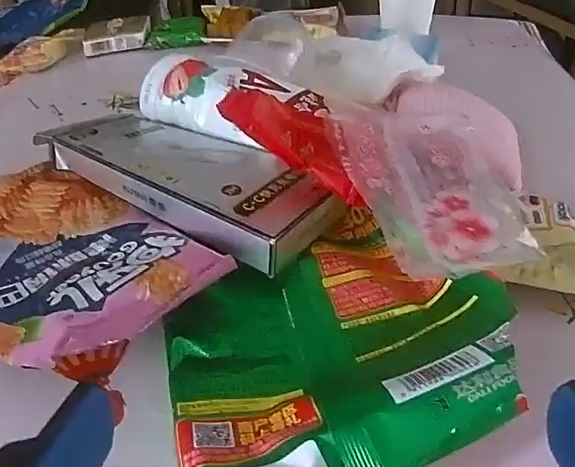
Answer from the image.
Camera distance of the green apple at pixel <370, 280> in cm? I don't see the green apple anywhere in the frame.
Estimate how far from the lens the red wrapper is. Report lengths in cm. approximately 30.2 centimetres
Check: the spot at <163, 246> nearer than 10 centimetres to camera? nope
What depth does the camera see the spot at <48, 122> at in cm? approximately 45.9 centimetres
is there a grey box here yep
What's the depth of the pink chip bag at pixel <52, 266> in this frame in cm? approximately 28.8 centimetres
